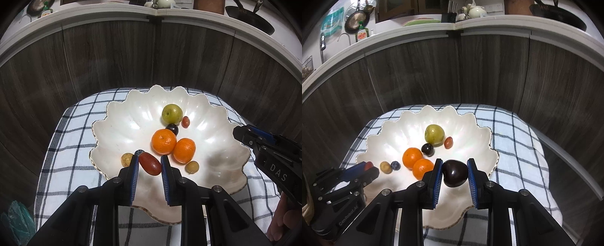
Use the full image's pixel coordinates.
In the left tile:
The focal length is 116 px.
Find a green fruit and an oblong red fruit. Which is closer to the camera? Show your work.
Green fruit: pixel (172, 113), depth ≈ 24.0 cm
Oblong red fruit: pixel (150, 164), depth ≈ 11.2 cm
Compare the depths: 11.2 < 24.0
Closer to the camera: oblong red fruit
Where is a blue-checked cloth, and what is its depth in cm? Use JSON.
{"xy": [66, 151], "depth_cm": 20.8}
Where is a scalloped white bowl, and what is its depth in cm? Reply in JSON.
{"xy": [117, 121], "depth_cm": 23.1}
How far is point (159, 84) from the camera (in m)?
0.651
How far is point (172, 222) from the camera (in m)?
0.087
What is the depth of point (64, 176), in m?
0.170
